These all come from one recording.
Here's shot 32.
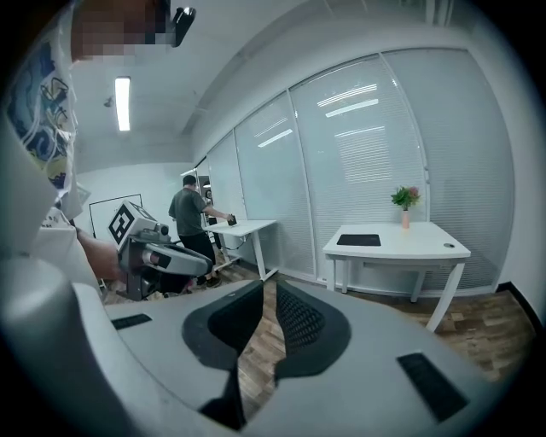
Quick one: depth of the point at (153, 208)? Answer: about 2.71 metres
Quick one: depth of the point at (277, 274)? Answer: about 1.83 metres
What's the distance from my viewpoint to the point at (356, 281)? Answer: about 1.18 metres
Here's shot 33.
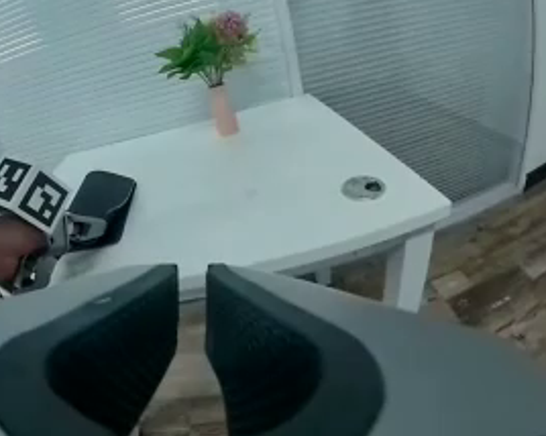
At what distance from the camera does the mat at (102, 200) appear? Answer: about 0.55 metres
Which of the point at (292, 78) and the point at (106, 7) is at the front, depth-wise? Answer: the point at (106, 7)
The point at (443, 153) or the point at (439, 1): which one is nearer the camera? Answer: the point at (439, 1)
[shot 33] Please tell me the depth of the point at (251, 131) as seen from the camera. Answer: about 0.76 metres
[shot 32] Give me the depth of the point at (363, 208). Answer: about 1.05 metres
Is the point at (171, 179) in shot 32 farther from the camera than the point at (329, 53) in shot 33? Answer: yes
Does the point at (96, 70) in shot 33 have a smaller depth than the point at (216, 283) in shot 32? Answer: yes
